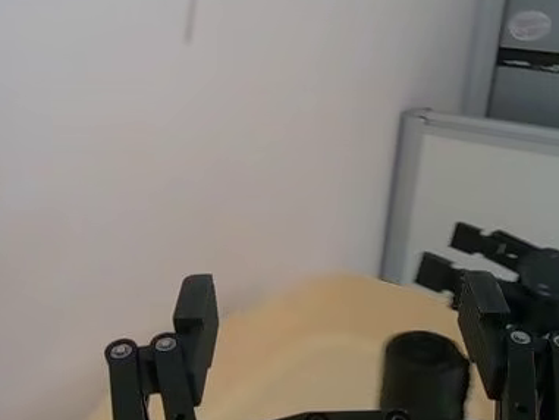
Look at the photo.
> Tell me if the spot at (x=195, y=159) is farther away than the spot at (x=31, y=11).
[1] No
[2] Yes
2
> Between the spot at (x=195, y=159) and the spot at (x=175, y=65), how far is it?
[1] 3.2 inches
[2] 4.8 inches
1
> What distance is the spot at (x=175, y=65) from the camera at?
[1] 17.3 inches
[2] 10.2 inches
1
> How far off is the spot at (x=68, y=5) from whoever took this picture?
[1] 14.0 inches
[2] 8.2 inches
[3] 2.8 inches
[4] 4.8 inches
1
> Work out which of the spot at (x=85, y=27) and the spot at (x=204, y=141) is closer to the camera.
[1] the spot at (x=85, y=27)
[2] the spot at (x=204, y=141)
1
